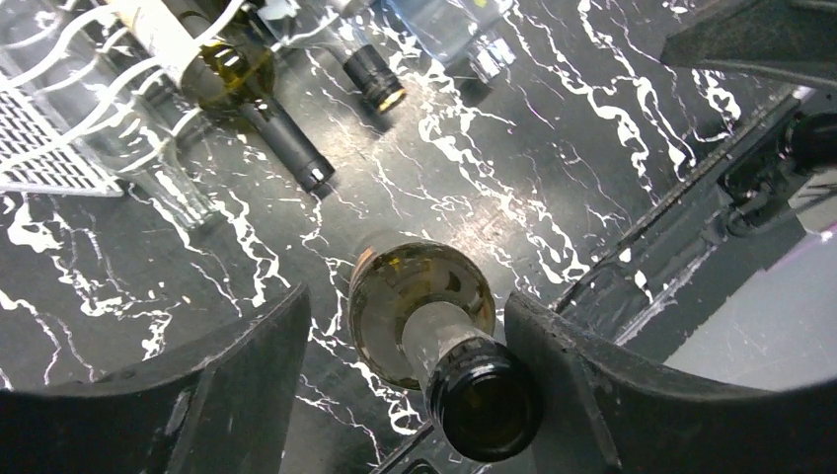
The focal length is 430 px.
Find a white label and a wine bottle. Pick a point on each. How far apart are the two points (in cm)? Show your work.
White label: pixel (155, 27), depth ≈ 28.2 cm
Wine bottle: pixel (222, 73), depth ≈ 30.1 cm
Difference across the image ≈ 4.4 cm
Depth difference = 30.1 − 28.2 = 1.9 cm
Distance = √(difference across the image² + depth difference²) = √(4.4² + 1.9²) = 4.8 cm
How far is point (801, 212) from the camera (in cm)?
45.2
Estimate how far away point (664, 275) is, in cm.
43.5
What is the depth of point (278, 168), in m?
0.372
